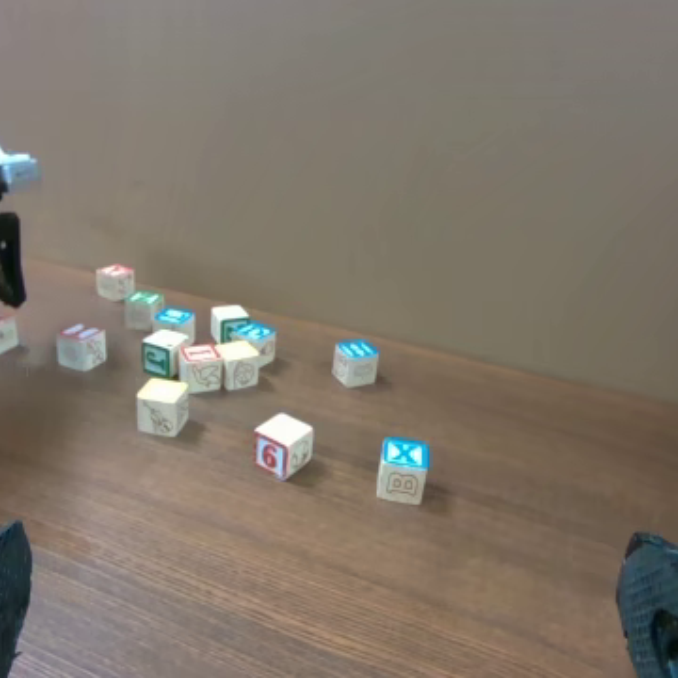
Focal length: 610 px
**Set the gripper width for the cube seen at 283,434: how wide is it, in inches? Answer in JSON.**
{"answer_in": 1.5}

**Need depth of the cube seen at 283,434 from the camera. In inches, please. Answer in JSON.**
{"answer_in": 16.3}

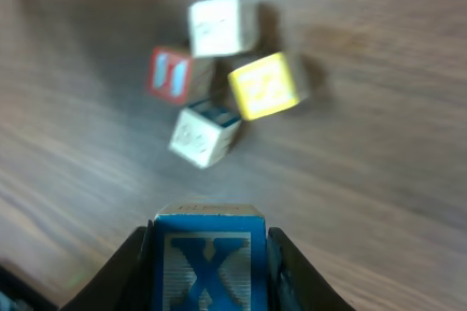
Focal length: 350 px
**Set the gripper width for the yellow cube: how wide is it, in inches? Answer in JSON.**
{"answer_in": 1.2}

**Need depth of the yellow cube from the camera. In inches, please. Answer in JSON.**
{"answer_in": 7.3}

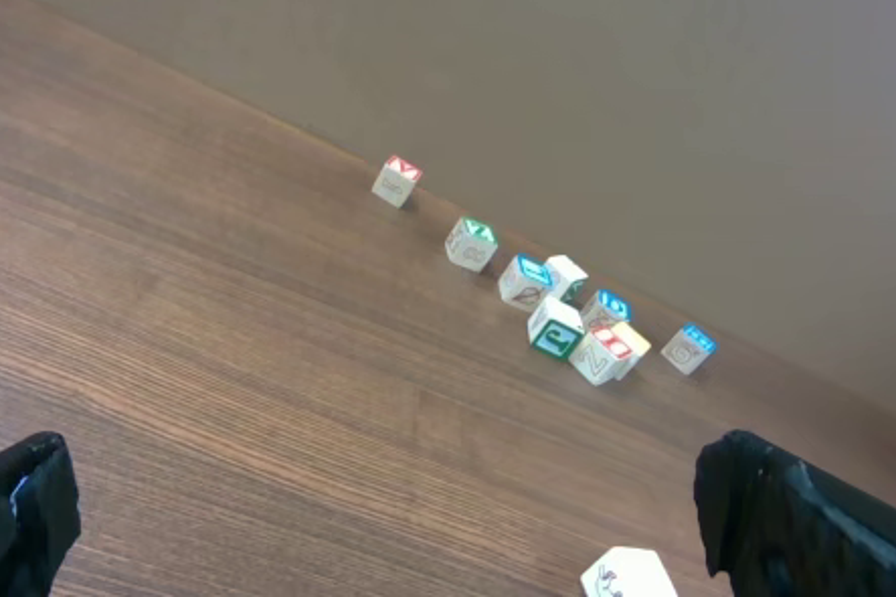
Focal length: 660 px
**Set the gripper width for the pale cube seen at 524,280: how wide is it, in inches? Answer in JSON.**
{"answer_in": 1.5}

**Need depth of the pale cube seen at 524,280 from the camera. In inches, please. Answer in JSON.**
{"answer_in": 20.5}

